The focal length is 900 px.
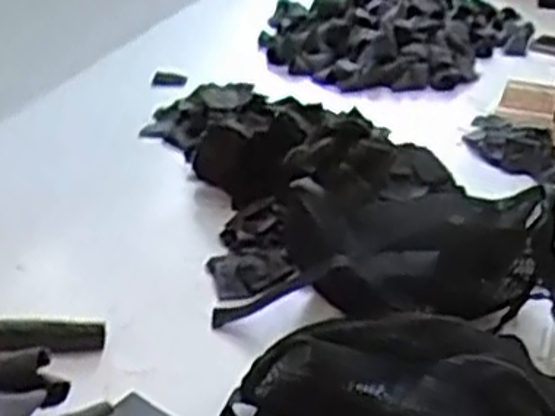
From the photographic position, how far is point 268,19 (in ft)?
5.644

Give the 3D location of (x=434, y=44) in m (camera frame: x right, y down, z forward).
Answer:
(0.257, -0.267, 1.481)

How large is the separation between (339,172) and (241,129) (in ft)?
0.559

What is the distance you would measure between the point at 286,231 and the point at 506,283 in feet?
0.815

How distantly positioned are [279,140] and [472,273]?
12.08 inches

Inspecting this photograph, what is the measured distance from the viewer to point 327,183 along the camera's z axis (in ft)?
3.227

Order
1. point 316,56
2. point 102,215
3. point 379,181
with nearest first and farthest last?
point 379,181 → point 102,215 → point 316,56

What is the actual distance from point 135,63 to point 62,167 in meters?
0.228

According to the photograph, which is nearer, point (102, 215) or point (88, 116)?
point (102, 215)

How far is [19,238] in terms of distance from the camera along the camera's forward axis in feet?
4.038

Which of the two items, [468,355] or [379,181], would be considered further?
[379,181]

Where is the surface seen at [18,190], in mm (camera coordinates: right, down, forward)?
(-361, -24, 1285)

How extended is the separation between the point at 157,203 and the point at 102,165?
0.152 m

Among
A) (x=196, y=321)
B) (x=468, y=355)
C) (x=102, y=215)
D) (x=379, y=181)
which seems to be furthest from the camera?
(x=102, y=215)

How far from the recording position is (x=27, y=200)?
1278mm

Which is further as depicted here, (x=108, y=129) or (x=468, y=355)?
(x=108, y=129)

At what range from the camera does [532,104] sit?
54.43 inches

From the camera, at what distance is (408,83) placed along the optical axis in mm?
1456

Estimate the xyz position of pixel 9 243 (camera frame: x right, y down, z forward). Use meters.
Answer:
(-0.359, 0.048, 1.232)

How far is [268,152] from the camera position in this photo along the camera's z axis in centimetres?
108.4

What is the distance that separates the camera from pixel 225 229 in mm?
1045

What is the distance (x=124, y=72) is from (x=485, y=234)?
2.401ft

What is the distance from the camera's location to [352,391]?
0.723 metres
